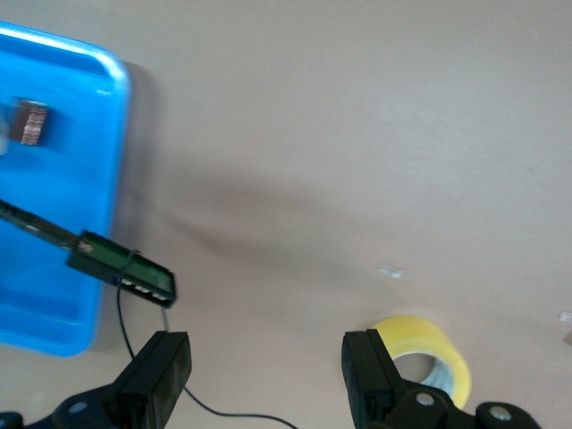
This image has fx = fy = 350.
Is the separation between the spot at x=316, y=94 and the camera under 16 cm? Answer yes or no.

No

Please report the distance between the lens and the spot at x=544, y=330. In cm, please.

38 cm

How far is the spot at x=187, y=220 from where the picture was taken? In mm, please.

377 mm

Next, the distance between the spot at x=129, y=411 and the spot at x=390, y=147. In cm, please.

32 cm

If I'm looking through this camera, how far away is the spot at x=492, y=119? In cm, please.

34 cm

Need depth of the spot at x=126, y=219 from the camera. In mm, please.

381 mm

